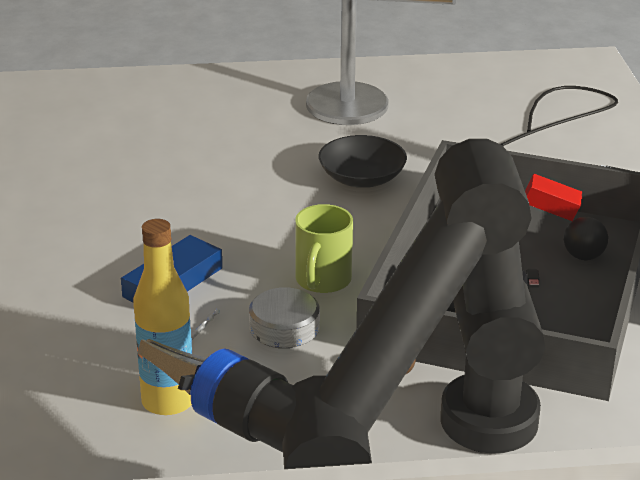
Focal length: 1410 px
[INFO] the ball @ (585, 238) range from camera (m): 1.79
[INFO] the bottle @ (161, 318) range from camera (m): 1.50
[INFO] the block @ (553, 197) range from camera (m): 1.81
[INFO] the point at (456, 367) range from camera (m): 1.64
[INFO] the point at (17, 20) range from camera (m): 4.27
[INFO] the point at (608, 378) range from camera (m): 1.58
